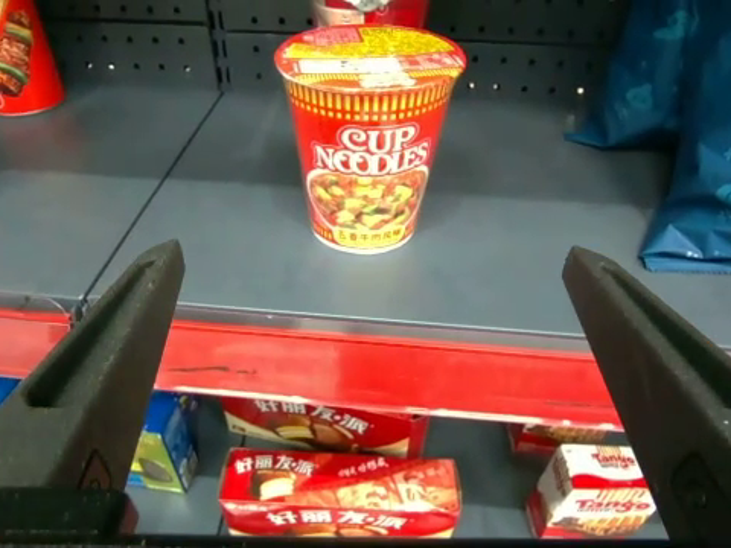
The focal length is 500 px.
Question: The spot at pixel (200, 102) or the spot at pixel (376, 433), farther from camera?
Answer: The spot at pixel (376, 433).

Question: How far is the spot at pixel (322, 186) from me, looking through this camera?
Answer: Roughly 27.2 cm from the viewpoint.

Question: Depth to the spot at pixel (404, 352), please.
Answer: Roughly 25.6 cm.

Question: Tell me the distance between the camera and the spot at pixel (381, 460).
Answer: It's about 52.1 cm away.

